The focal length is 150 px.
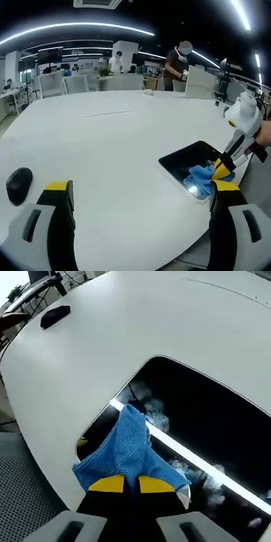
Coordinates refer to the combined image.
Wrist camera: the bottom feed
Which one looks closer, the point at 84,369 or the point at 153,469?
the point at 153,469

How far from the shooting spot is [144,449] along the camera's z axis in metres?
0.11

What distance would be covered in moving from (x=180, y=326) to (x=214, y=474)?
22.0 cm

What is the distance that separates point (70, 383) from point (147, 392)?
116mm

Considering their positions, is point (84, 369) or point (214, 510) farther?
point (84, 369)

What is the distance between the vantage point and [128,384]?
0.18 metres

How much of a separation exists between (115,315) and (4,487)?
1.157 feet

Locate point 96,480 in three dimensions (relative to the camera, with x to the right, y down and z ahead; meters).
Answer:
(-0.030, 0.059, 0.108)

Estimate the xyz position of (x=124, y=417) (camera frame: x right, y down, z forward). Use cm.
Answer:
(-0.8, 0.9, 11.4)

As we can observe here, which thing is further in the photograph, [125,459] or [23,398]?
[23,398]

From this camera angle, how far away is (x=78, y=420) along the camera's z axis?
0.17 meters

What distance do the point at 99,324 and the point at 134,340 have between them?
0.347 feet

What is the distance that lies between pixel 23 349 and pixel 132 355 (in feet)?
1.15

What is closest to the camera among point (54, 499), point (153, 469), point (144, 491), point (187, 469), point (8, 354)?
point (144, 491)

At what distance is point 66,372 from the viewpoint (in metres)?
0.22

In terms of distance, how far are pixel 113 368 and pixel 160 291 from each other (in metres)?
0.28

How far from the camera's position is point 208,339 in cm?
19.7

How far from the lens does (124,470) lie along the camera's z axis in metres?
0.10

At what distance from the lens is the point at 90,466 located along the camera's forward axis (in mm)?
109

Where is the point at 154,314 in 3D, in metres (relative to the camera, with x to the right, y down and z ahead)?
(0.041, -0.176, 0.251)

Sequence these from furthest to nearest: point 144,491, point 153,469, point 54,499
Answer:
1. point 54,499
2. point 153,469
3. point 144,491

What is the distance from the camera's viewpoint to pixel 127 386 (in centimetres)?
17.9

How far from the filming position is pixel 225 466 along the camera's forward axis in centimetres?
11.6
